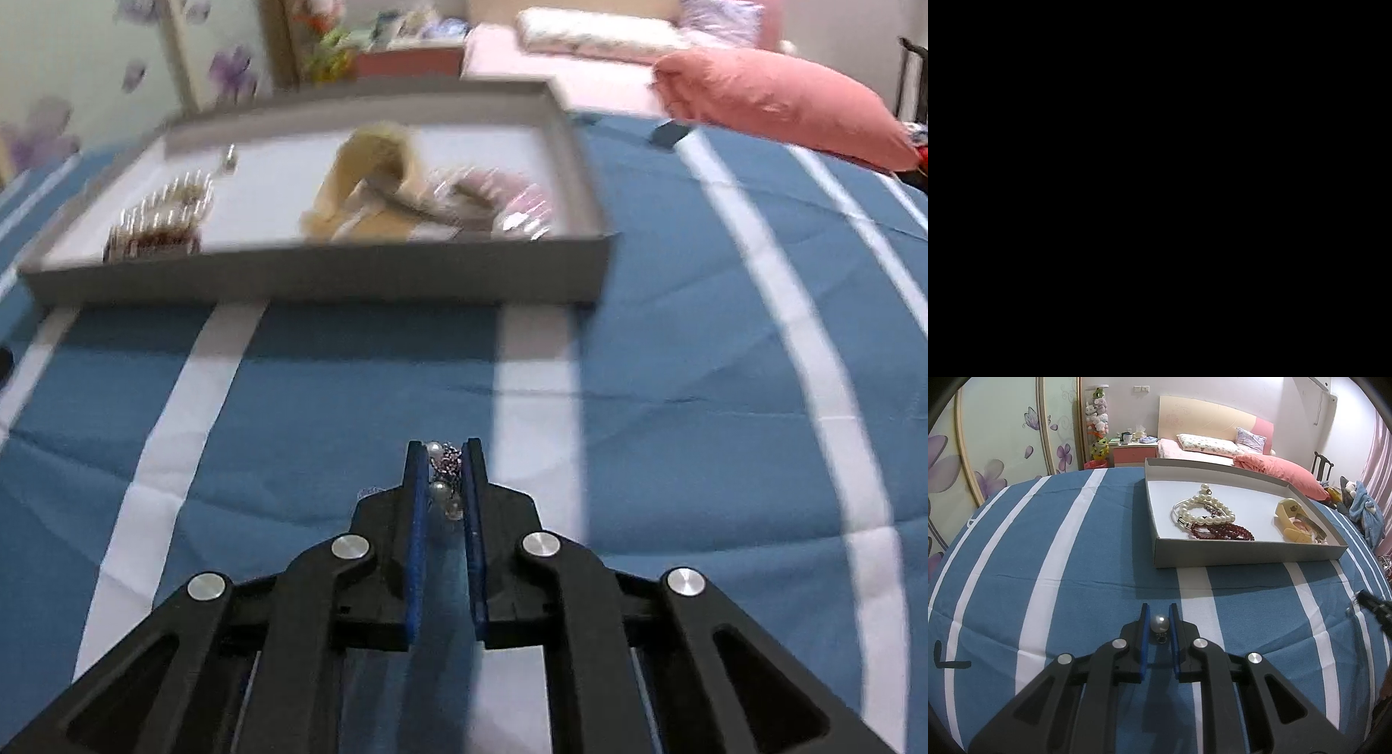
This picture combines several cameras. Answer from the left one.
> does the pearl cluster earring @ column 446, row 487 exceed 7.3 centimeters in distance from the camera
Yes.
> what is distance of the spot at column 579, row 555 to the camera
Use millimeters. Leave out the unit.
73
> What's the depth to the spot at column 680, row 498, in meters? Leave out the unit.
0.135
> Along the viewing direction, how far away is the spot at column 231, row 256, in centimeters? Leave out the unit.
17.0
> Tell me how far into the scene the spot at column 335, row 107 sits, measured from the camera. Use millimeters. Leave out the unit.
298
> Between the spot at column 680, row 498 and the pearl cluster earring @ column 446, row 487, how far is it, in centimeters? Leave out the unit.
7.5
